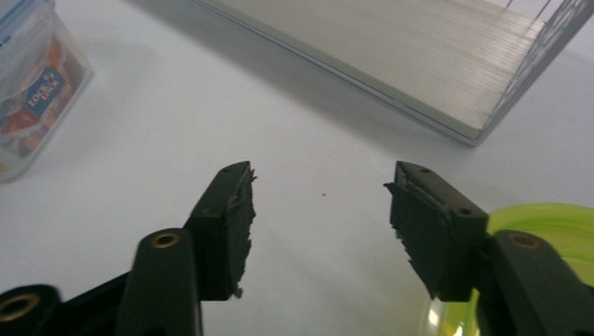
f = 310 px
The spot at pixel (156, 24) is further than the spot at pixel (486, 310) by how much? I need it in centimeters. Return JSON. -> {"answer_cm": 21.7}
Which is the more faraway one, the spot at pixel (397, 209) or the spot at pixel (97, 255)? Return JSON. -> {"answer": "spot at pixel (97, 255)"}
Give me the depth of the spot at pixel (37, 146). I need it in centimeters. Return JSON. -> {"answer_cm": 20.0}
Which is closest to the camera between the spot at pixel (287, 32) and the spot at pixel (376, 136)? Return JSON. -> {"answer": "spot at pixel (376, 136)"}
